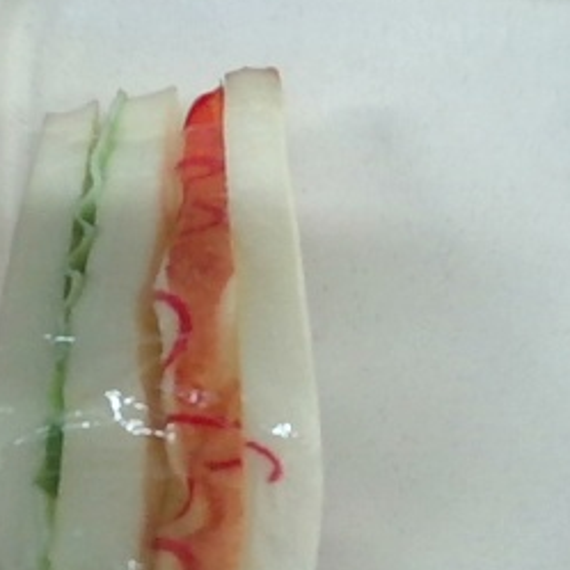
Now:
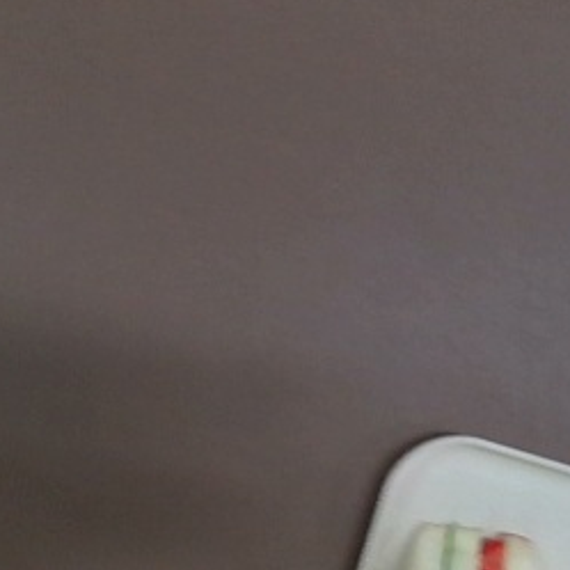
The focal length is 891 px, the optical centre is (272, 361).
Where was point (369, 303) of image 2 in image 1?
out of view
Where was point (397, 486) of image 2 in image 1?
out of view
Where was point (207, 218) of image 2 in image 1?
out of view
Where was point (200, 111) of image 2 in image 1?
out of view
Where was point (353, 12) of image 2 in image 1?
out of view
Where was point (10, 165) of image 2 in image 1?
out of view
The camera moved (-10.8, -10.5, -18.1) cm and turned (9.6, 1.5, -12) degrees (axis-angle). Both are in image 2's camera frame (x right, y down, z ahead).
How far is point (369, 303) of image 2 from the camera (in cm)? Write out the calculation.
Same point in image 1: out of view, so can't triangulate
Depth by eye ≈ 38.9 cm
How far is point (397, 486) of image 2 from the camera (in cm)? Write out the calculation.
Same point in image 1: out of view, so can't triangulate
Depth by eye ≈ 39.0 cm
